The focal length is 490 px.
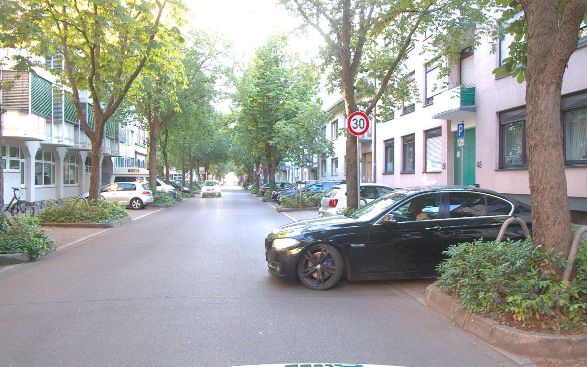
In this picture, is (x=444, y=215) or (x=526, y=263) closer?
(x=526, y=263)

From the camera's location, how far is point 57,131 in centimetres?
2810

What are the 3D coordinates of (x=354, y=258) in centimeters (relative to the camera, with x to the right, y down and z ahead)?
(81, 109, 717)

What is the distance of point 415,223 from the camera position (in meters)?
7.33

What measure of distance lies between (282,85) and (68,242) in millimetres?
25298

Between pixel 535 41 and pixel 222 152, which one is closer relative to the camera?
pixel 535 41

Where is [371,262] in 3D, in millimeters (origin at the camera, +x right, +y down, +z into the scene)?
(1062, 1143, 7202)

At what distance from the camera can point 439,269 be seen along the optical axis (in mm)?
6274

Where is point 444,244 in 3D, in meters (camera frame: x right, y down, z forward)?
(2.17, 0.90, 7.35)

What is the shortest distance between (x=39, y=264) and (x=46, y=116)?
18.2 metres

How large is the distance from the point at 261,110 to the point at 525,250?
116 feet

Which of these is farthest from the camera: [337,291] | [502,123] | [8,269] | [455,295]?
[502,123]

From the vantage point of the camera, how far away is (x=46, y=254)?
10501 mm

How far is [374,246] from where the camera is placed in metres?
7.10

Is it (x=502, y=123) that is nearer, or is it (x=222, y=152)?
(x=502, y=123)

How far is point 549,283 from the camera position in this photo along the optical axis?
4.75 m

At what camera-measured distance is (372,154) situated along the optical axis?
105 ft

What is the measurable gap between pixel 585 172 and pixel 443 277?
28.2ft

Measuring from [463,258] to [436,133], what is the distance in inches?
673

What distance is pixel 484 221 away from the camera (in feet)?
23.9

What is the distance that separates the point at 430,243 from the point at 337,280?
147cm

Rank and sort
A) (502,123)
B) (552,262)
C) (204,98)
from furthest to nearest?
1. (204,98)
2. (502,123)
3. (552,262)

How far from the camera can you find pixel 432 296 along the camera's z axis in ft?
20.6
